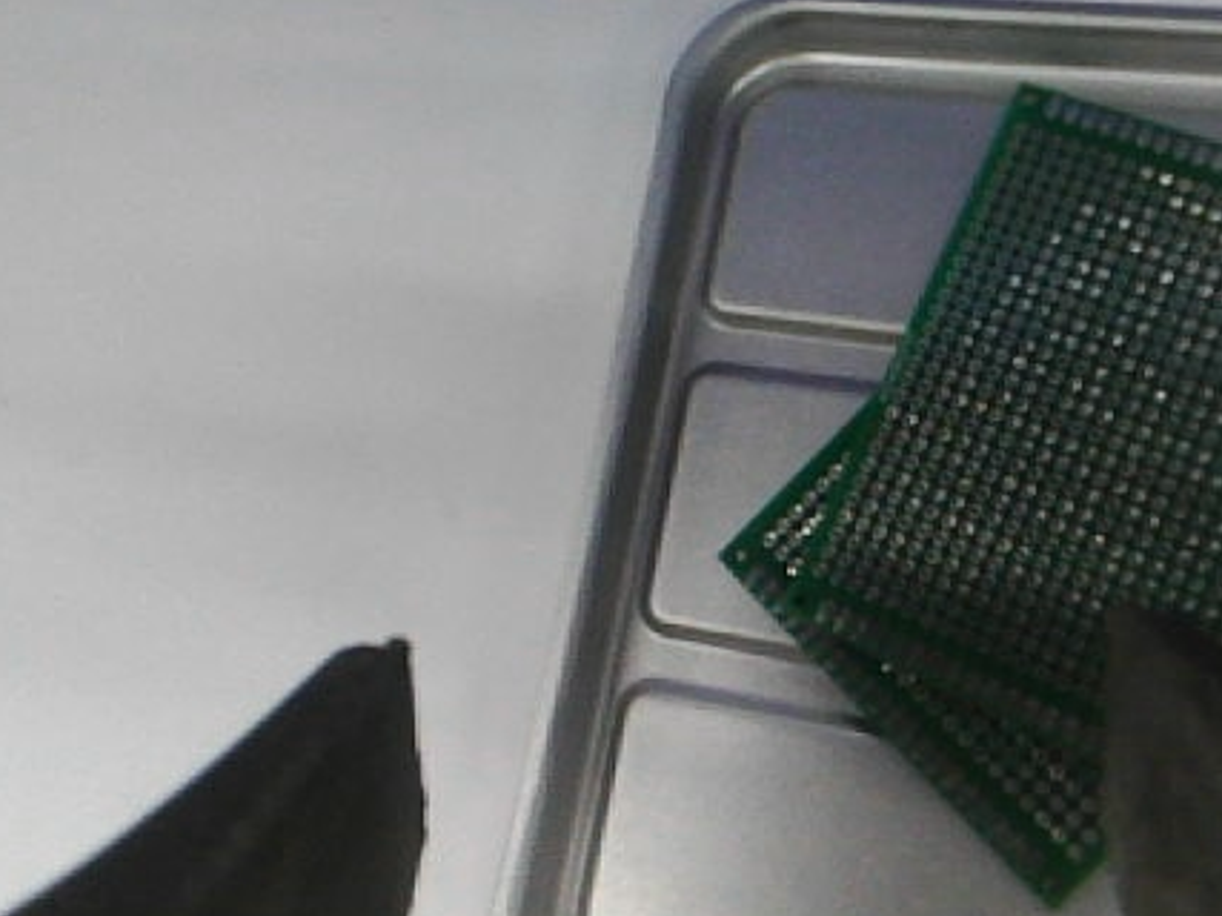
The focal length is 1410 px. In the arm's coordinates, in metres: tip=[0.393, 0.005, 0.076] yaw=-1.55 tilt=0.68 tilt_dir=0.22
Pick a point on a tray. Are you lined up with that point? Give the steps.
Tray: at (736, 883)
Spot straight below the gripper: (856, 755)
Offset right in the image ≈ -0.016 m
Offset up in the image ≈ -0.016 m
Image right, in the arm's axes = (cos(yaw), sin(yaw)) = (cos(-1.55), sin(-1.55)) = (0.021, -1.000)
Image up, in the arm's axes = (-sin(yaw), cos(yaw)) = (1.000, 0.021)
Move = offset right × image right + offset up × image up = -0.016 × (0.021, -1.000) + (-0.016) × (1.000, 0.021) = (-0.016, 0.016) m
Target = tip + move = (0.393, 0.005) + (-0.016, 0.016) = (0.377, 0.021) m
Distance to move = √((-0.016)² + 0.016²) = 0.023 m
Lined up (within 0.02 m)? 0.023 ≥ 0.02, so no
